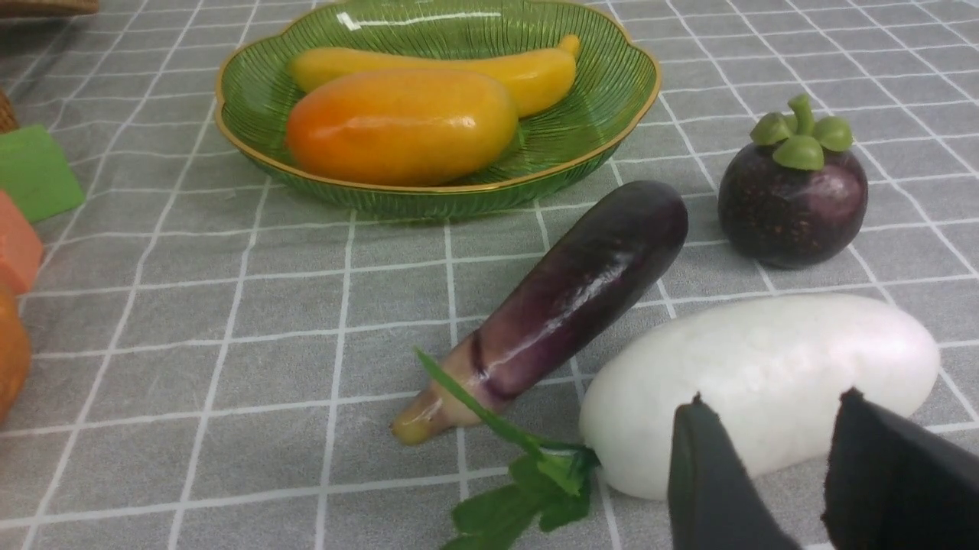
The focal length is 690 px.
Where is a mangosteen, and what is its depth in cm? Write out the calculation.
Location: (792, 195)
Opposite edges: (753, 258), (845, 121)
Apparent size = sqrt((845 - 753)^2 + (258 - 121)^2) = 165 px
Real size: about 7.0 cm
Depth = focal length * real size / apparent size = 690 * 7.0 / 165 = 29.3 cm
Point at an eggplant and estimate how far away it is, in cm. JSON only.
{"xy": [580, 294], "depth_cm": 27.2}
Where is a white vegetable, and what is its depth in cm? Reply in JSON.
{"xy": [764, 367], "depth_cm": 21.4}
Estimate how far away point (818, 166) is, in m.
0.29
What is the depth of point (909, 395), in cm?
22.2
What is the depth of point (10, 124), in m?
0.41
